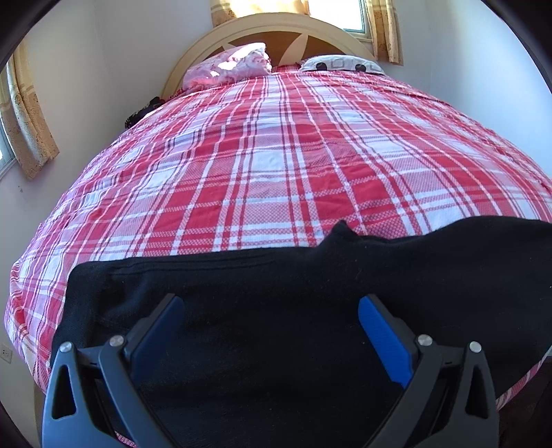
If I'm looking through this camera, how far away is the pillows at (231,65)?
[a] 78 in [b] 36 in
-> b
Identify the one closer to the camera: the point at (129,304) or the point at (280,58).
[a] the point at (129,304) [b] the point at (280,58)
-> a
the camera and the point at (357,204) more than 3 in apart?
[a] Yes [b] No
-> a
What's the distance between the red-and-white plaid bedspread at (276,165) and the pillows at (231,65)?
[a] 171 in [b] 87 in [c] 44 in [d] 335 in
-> c
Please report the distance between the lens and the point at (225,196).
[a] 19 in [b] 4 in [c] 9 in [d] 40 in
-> c
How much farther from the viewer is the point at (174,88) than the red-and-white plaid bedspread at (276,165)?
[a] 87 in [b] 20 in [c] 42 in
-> c
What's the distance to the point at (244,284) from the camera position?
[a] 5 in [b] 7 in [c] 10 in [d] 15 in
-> a
